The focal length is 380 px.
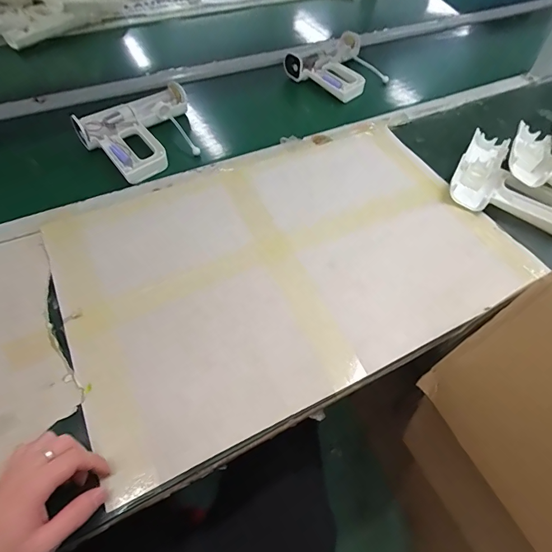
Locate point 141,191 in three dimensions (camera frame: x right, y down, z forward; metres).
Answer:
(-0.223, -0.141, 0.640)

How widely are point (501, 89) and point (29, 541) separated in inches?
47.18

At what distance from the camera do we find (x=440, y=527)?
975 millimetres

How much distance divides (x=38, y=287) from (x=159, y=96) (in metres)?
0.479

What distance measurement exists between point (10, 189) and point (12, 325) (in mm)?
242

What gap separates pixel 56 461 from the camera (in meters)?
0.349

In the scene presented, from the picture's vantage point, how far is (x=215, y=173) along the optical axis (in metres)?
0.653

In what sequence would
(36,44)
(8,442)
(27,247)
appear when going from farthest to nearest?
(36,44) > (27,247) > (8,442)

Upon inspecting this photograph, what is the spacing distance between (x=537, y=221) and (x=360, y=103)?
0.586 meters

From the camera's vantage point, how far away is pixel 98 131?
0.739 m

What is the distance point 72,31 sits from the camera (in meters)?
1.060

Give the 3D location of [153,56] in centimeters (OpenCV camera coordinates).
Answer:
(-44.1, -79.2, 138.7)

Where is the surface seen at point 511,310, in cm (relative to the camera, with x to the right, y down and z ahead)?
(23.2, 3.4, 37.8)

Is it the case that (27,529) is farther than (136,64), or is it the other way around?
(136,64)

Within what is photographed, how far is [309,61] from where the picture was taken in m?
0.916

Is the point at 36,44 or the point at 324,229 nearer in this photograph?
the point at 324,229

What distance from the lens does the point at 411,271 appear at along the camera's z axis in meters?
0.565

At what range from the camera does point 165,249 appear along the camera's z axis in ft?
1.819

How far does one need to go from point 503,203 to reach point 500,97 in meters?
0.439

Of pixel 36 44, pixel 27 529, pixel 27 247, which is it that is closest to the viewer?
pixel 27 529

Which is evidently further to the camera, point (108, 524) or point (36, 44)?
point (36, 44)

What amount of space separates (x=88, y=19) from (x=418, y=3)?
49.41 inches

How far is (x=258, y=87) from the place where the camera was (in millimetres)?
977
